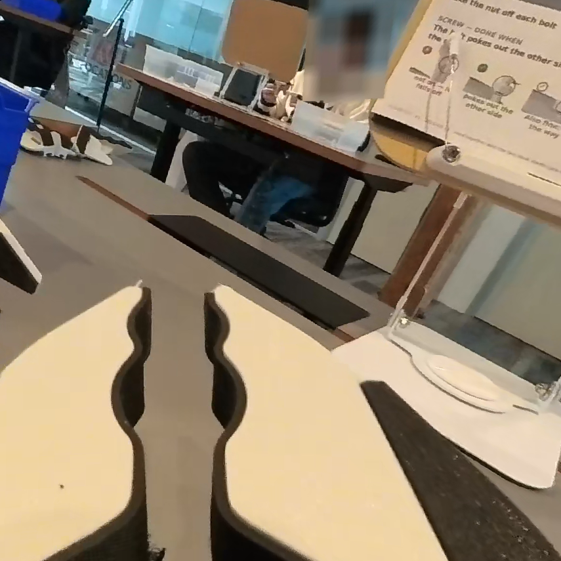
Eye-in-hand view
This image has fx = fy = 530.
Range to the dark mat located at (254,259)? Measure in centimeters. That's 60.5 cm.
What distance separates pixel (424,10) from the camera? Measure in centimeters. Roughly 45.9 cm from the viewpoint.
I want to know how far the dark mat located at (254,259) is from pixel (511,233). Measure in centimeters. Close to 334.8 cm.
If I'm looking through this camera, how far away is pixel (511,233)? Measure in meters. 3.647 m.
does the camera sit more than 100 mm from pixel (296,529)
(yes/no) no
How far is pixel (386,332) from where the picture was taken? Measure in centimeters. It's about 53.0 cm away.
